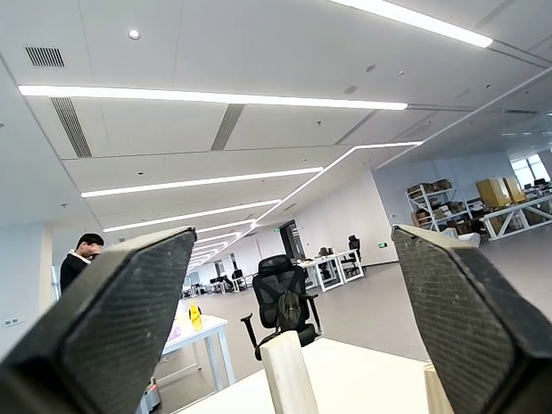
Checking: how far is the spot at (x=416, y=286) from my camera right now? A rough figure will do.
Its depth is about 8 centimeters.

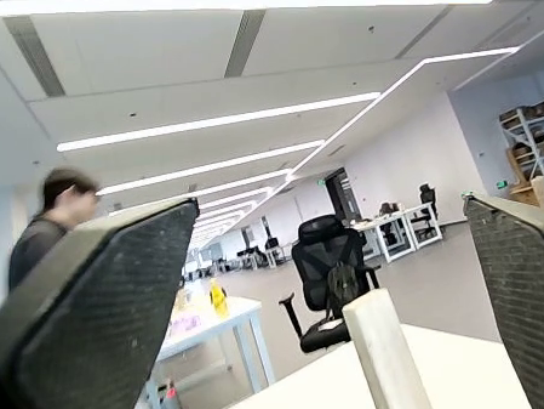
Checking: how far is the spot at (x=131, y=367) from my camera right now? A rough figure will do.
Its depth is about 8 centimeters.

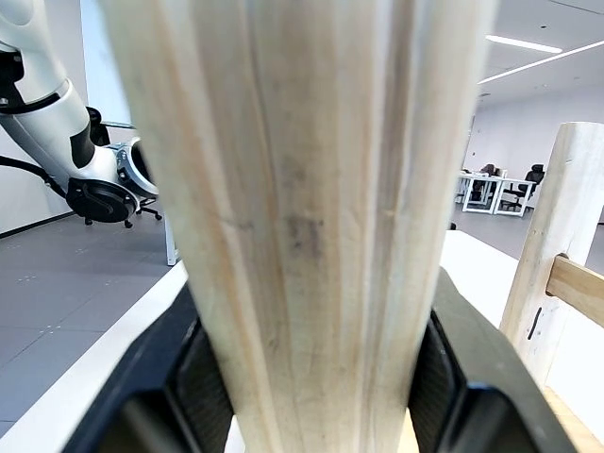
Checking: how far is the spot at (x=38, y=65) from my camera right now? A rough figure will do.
Its depth is about 24 centimeters.

